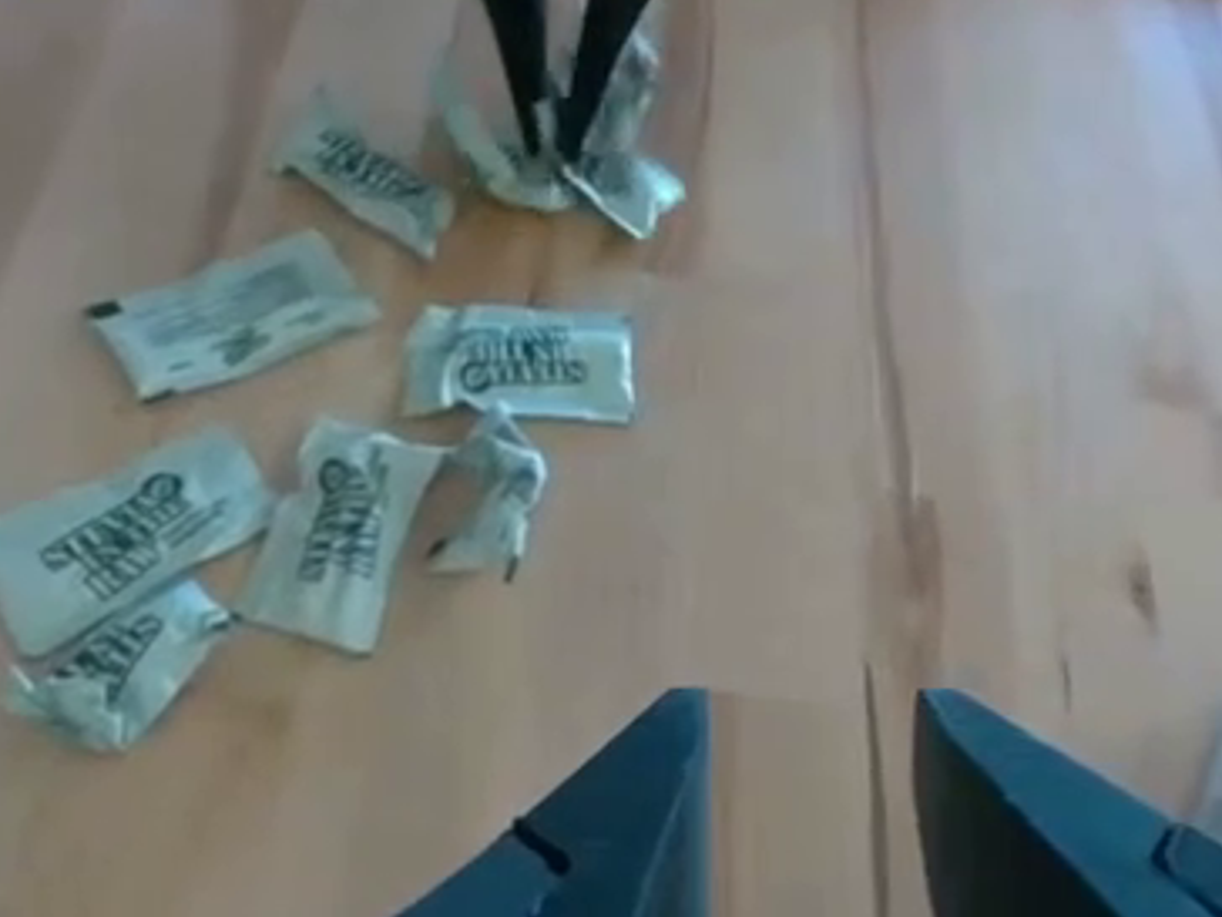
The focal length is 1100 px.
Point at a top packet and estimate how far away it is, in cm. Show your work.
Pixel: (397, 203)
Opposite edges: (297, 127), (452, 221)
Size in the image = √((452 − 297)² + (221 − 127)²) = 181 px
Actual size ≈ 5.3 cm
Distance = focal length × actual size / size in the image = 1100 × 5.3 / 181 = 32.2 cm
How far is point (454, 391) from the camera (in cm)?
27.8
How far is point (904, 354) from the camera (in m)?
0.327
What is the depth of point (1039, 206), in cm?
37.4
